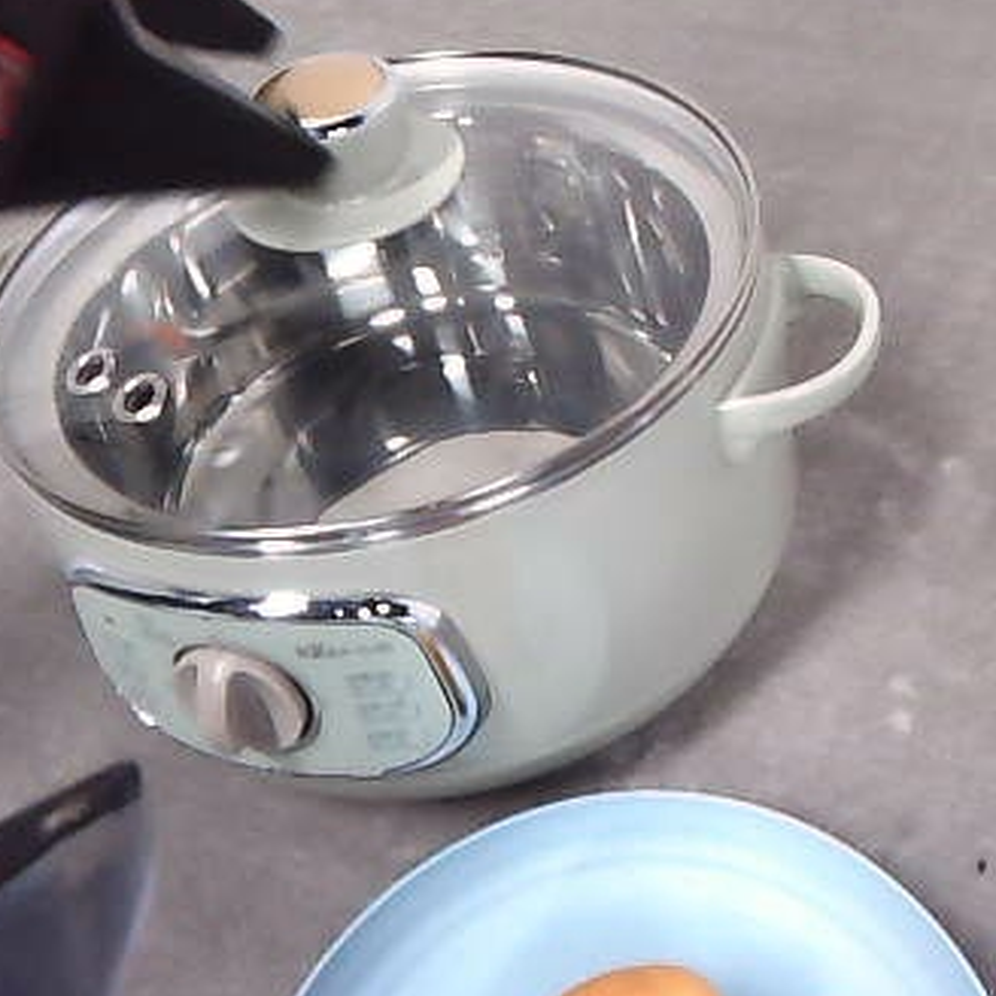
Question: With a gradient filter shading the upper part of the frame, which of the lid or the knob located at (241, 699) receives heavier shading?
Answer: the lid

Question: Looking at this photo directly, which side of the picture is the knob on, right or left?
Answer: left

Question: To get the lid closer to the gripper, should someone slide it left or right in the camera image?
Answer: right

